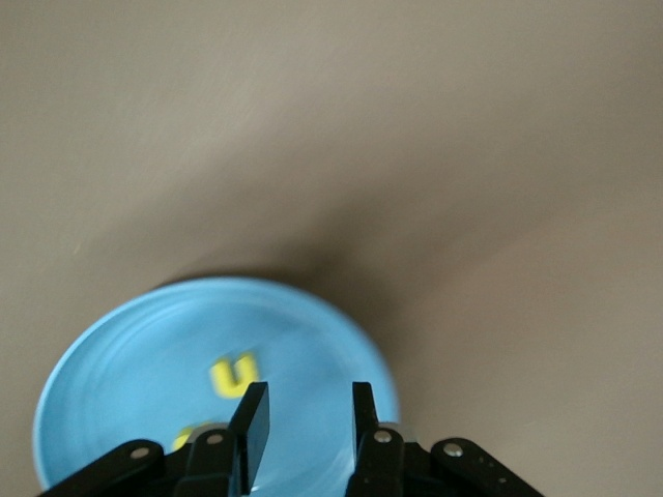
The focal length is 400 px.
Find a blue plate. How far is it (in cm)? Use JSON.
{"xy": [164, 367], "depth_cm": 22.6}
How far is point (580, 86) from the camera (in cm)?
23.1
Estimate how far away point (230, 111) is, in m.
0.205
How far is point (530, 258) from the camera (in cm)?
25.4
